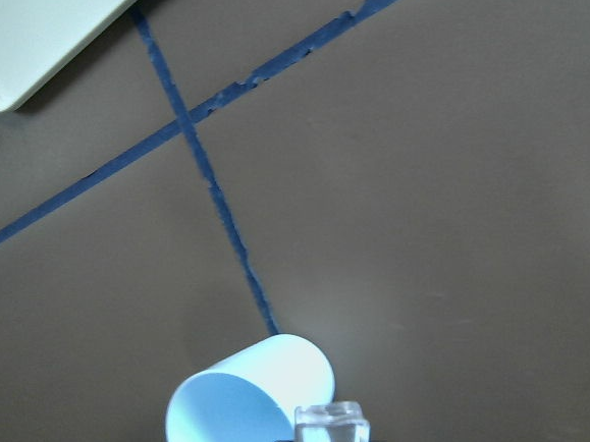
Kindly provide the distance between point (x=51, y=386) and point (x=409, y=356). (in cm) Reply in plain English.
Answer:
Somewhere around 30.3 cm.
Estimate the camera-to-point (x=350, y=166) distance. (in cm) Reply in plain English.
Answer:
Looks like 27.8 cm.
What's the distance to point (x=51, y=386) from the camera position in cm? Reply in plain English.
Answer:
The camera is 39.6 cm from point (x=51, y=386).
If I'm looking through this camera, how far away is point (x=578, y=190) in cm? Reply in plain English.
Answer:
Maybe 23.7 cm.
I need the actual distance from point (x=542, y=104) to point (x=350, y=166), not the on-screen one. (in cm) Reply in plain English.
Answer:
I get 10.4 cm.
